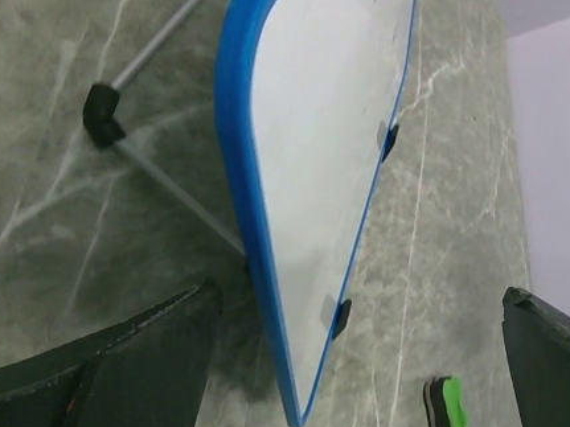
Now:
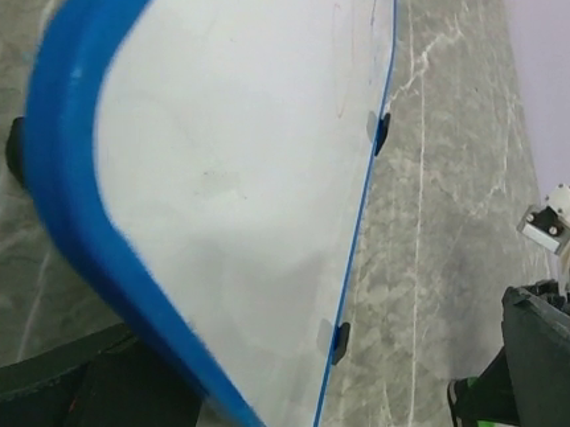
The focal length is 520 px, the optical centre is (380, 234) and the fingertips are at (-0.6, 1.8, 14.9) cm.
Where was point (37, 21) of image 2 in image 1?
[116, 7]
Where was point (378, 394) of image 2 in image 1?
[367, 379]
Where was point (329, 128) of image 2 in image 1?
[345, 131]
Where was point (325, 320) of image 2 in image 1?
[330, 296]
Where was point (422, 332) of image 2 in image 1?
[409, 331]
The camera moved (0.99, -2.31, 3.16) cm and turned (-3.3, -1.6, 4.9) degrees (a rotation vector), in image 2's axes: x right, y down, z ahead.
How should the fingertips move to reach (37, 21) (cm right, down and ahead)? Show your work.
Same point in image 1: (116, 7)
Lens distortion: small
With the camera's turn undone = (116, 7) rotated by (3.3, 1.6, -4.9) degrees = (108, -3)
Parallax in x = 108 - 37 = 71 px
Pixels from centre = 108 - 380 = -272 px
Depth = (focal length * move right - pixels from centre * move ahead) / parallax = (520 * 0.99 - (-272) * 3.16) / 71 = (514.8 - (-859.52)) / 71 = 1374.32 / 71 = 19.4 cm
Right of the camera ≈ -13.0 cm
Down from the camera ≈ -8.1 cm
Offset = (right, down, depth) - fingertips = (-13.0, -8.1, 19.4) - (-0.6, 1.8, 14.9) = (-12.4, -9.9, 4.5) cm
Would the fingertips close on that exact spot? no
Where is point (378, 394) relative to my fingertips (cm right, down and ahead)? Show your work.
Same point in image 1: (367, 379)
Lens distortion: small
With the camera's turn undone = (367, 379) rotated by (3.3, 1.6, -4.9) degrees = (393, 347)
Parallax in y = 347 - 394 = -47 px
Pixels from centre = 347 - 234 = 113 px
Depth = (focal length * move down - pixels from centre * move ahead) / parallax = (520 * (-2.31) - 113 * 3.16) / (-47) = (-1201.2 - 357.08) / (-47) = -1558.28 / (-47) = 33.2 cm
Right of the camera = (x - centre x) * depth / focal length = (378 - 380) * 33.2 / 520 = -0.1 cm
Down from the camera = (y - centre y) * depth / focal length = (394 - 234) * 33.2 / 520 = 10.2 cm
Offset = (right, down, depth) - fingertips = (-0.1, 10.2, 33.2) - (-0.6, 1.8, 14.9) = (0.5, 8.4, 18.3) cm
Would the fingertips close on that exact spot? no
